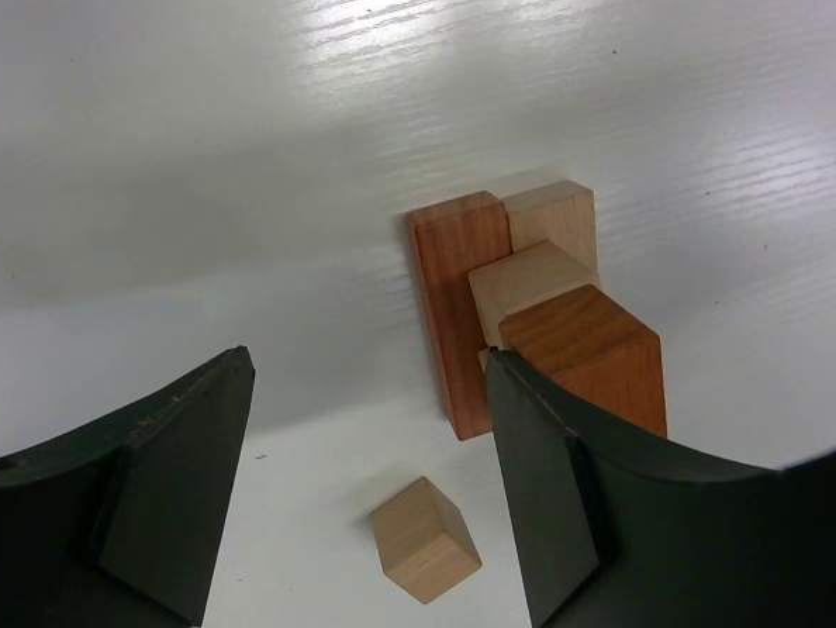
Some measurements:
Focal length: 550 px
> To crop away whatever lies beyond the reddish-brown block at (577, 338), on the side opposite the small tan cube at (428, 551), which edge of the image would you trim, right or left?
right
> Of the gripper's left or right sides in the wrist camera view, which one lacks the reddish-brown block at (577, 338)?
left
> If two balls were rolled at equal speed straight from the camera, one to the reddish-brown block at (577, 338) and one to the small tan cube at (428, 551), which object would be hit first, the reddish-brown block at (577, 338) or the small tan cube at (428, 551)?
the reddish-brown block
